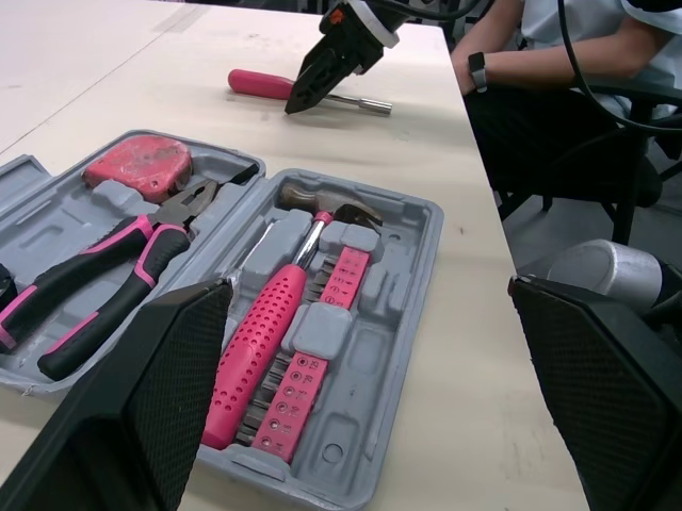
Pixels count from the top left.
Operator: what depth is the spot at pixel (494, 442) at
(in centimetres) A rough figure will do.
Robot: 19 centimetres
Operator: need distance the spot at pixel (563, 302) to the spot at pixel (660, 473)
(in centimetres) A rough figure will do.
Robot: 3 centimetres
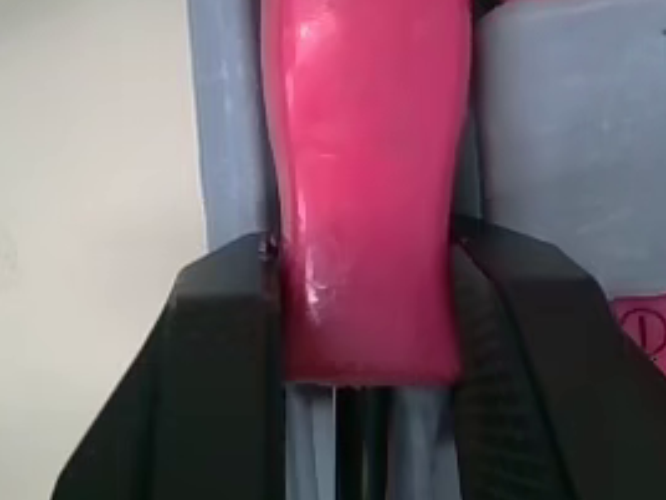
Operator: what depth is the spot at pixel (475, 347) at
(in centimetres) A rough figure will do.
Robot: 9 centimetres
Operator: need distance the spot at pixel (98, 304) to the spot at pixel (237, 287)
(in centimetres) A rough figure will do.
Robot: 6 centimetres
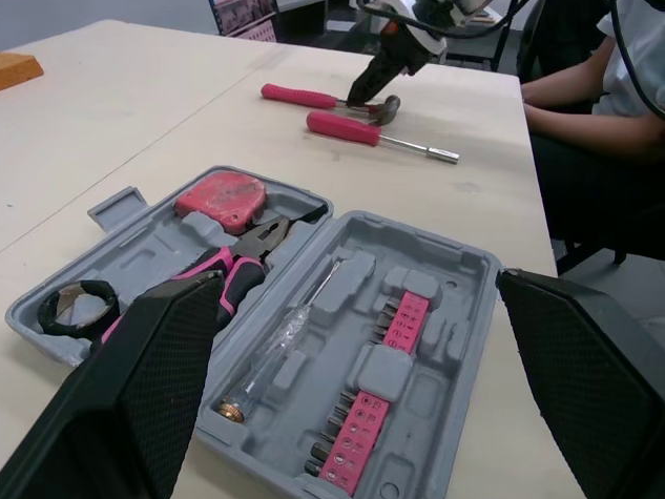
Operator: what depth is the spot at pixel (231, 378) at
(in centimetres) A rough figure will do.
Robot: 21 centimetres
Operator: need distance the spot at pixel (180, 303) to the spot at pixel (231, 378)
(in centimetres) A rough figure will do.
Robot: 14 centimetres
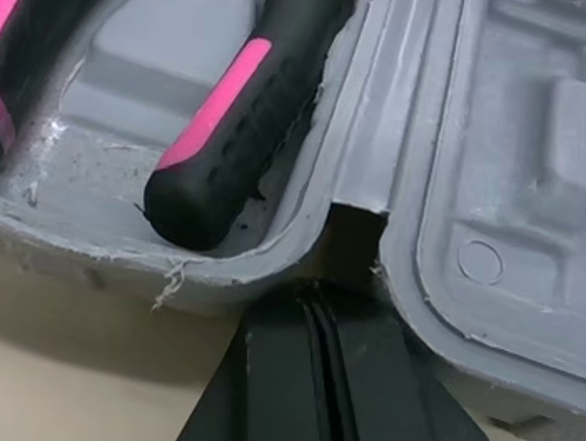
Operator: what depth is the spot at pixel (49, 301) at
(in centimetres) A rough figure will do.
Robot: 10 centimetres
Operator: need distance the spot at pixel (453, 82) to the spot at pixel (525, 42)
(in centimetres) A rough figure will do.
Robot: 3 centimetres
